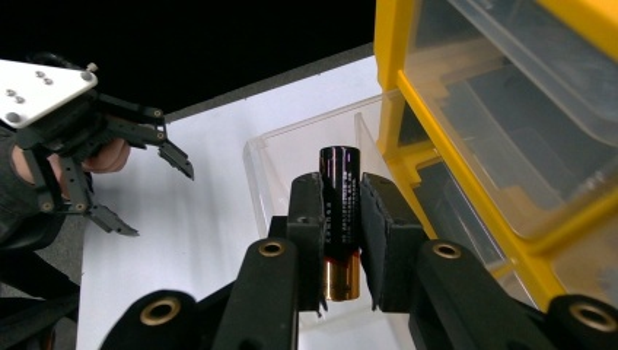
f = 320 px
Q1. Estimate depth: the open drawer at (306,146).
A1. Approx. 22.6 cm

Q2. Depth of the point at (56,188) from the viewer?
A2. Approx. 25.1 cm

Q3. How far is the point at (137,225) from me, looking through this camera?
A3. Approx. 40.7 cm

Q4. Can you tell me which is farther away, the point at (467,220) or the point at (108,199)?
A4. The point at (108,199)

